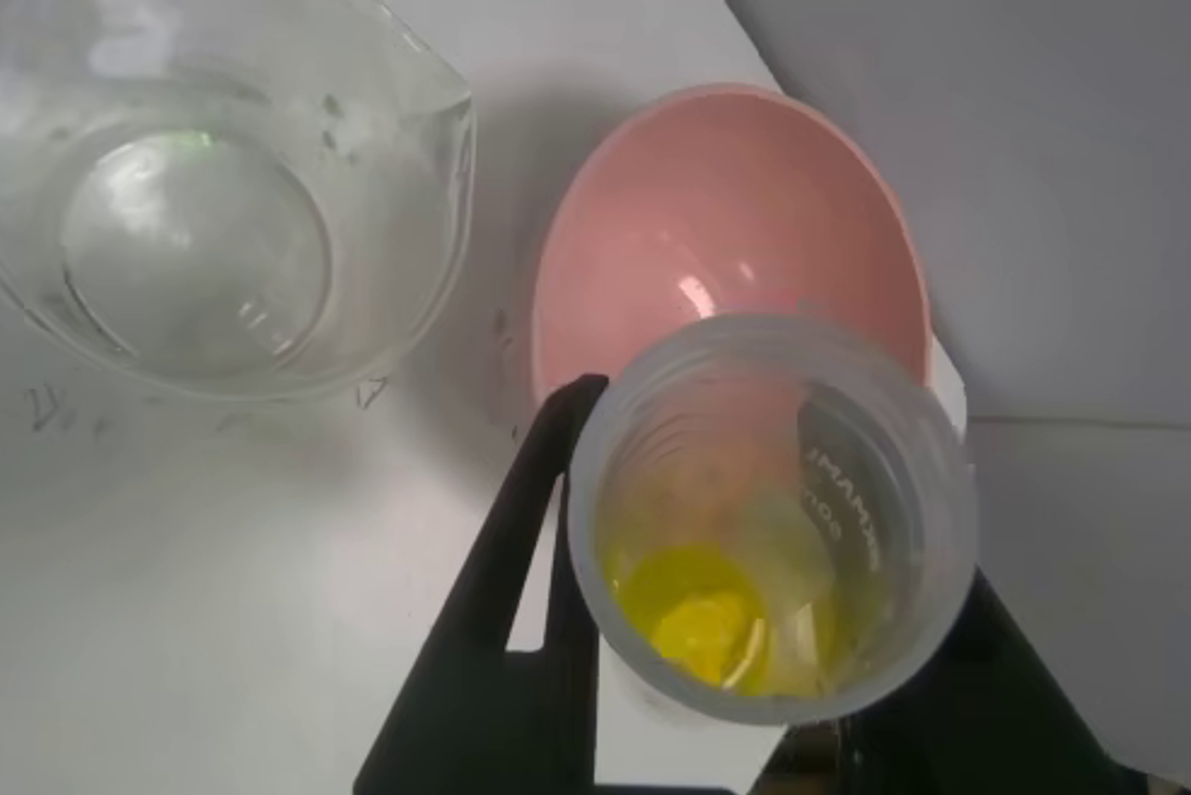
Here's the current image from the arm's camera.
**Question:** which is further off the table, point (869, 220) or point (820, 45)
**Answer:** point (869, 220)

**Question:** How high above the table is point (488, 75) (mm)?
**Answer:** 0 millimeters

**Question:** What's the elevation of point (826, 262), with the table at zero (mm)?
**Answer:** 48 millimeters

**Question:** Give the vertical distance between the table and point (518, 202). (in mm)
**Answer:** 0 millimeters

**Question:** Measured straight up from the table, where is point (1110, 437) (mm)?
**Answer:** 57 millimeters

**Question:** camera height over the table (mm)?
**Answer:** 249 millimeters

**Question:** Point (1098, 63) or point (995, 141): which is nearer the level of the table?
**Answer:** point (995, 141)

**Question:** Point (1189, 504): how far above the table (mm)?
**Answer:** 82 millimeters

